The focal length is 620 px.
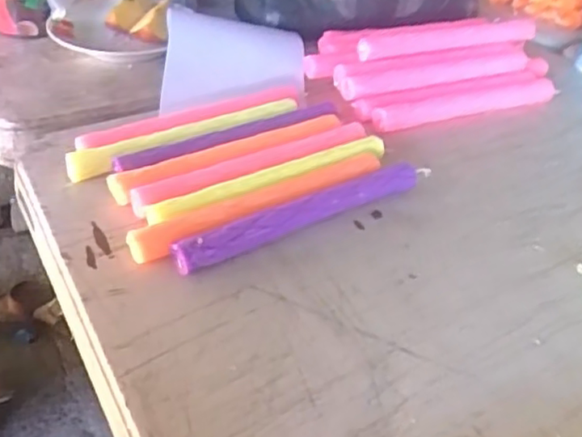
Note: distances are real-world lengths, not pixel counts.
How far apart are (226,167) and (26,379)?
895 mm

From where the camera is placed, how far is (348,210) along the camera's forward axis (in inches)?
17.89

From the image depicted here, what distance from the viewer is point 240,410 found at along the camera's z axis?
32.6 centimetres

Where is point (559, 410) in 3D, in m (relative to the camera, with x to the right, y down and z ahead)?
(0.144, 0.103, 0.334)

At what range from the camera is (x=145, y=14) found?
651 mm

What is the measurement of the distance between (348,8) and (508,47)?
0.558 ft

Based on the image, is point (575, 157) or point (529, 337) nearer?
point (529, 337)

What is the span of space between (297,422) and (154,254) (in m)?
0.146

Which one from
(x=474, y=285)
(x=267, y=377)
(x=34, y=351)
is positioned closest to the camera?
(x=267, y=377)

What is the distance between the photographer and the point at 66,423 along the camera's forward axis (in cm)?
112.0

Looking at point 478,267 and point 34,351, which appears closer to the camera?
point 478,267

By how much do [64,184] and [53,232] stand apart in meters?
0.049

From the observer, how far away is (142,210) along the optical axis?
42.6 cm

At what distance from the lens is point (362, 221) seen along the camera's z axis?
45.6cm

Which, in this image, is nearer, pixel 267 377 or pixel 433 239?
pixel 267 377

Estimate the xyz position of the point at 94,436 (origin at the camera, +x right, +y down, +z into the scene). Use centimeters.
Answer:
(-34.9, 38.6, 110.6)

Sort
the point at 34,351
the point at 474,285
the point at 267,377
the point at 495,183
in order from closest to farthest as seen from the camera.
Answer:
the point at 267,377 → the point at 474,285 → the point at 495,183 → the point at 34,351

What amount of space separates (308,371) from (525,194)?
246 millimetres

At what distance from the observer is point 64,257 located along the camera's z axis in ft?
1.332

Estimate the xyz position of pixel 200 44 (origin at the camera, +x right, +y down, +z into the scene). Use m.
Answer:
(-0.085, -0.163, 0.586)

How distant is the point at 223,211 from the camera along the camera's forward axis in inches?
16.59

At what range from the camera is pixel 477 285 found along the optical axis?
0.411 metres

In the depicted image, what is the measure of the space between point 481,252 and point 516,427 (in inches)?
5.49
